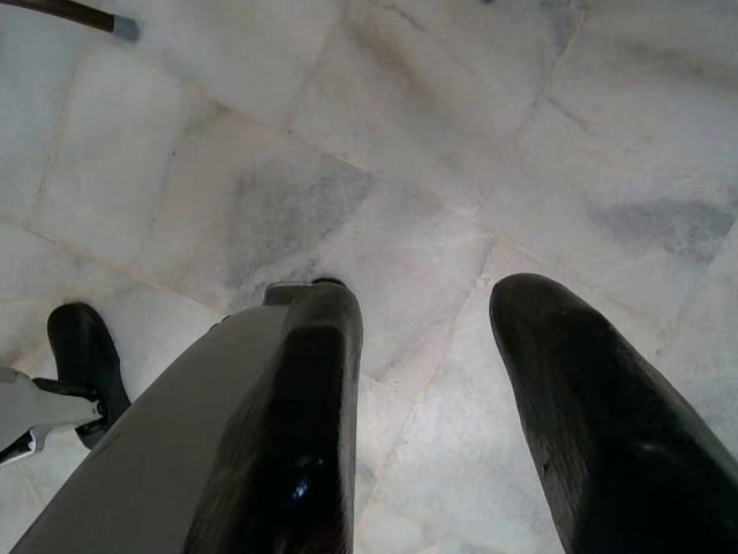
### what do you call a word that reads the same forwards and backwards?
a word like that is called a palindrome.

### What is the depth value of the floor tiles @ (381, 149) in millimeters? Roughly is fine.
The camera is 620 mm from the floor tiles @ (381, 149).

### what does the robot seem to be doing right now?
it seems to be holding its open gripper over the floor, with no clear task under way yet.

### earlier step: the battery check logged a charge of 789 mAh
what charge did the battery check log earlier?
789 mAh

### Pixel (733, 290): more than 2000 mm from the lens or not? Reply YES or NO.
NO.

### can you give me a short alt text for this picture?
open gripper above a pale marble floor

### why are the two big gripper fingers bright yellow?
they're actually black.

